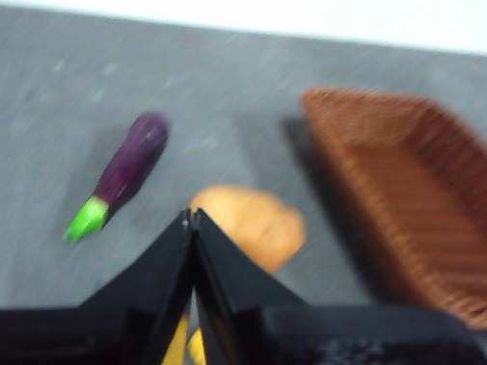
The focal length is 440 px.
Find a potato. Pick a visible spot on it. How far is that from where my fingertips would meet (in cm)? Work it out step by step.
Where the fingertips would meet: at (192, 222), depth ~ 13.3 cm
Potato: at (254, 225), depth ~ 32.1 cm
Forward = object depth - fingertip depth = 32.1 - 13.3 = 18.8 cm
Right of the fingertips ~ 4.5 cm
Down from the fingertips ~ 4.0 cm
Straight-line distance = sqrt(forward**2 + right**2 + down**2) = sqrt(18.8**2 + 4.5**2 + 4.0**2) = 19.7 cm
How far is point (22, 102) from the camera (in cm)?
49.0
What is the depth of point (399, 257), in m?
0.323
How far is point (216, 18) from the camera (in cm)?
78.2
